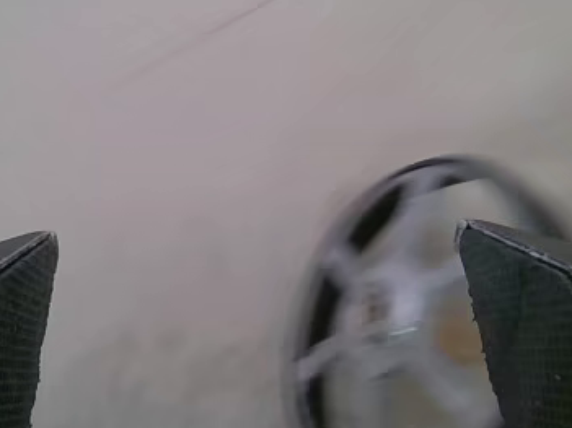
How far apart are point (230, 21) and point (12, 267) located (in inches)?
10.12

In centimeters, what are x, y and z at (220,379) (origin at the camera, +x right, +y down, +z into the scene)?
(-2.3, 5.7, 22.3)

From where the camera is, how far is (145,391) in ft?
0.81

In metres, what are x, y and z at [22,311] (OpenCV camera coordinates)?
(-0.035, 0.013, 0.082)

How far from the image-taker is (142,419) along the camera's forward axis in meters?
0.24

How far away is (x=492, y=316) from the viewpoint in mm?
97

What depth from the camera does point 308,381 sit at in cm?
18.6

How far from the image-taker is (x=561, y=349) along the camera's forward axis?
0.08 m

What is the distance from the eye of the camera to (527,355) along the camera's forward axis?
0.288 feet

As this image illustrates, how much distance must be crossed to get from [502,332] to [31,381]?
0.07 meters

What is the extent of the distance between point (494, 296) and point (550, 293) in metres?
0.01

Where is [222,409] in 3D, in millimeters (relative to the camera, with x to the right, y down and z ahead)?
(-21, 66, 217)

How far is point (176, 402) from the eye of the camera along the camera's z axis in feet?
0.77

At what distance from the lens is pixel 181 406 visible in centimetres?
23.2

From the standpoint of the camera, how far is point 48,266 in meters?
0.09
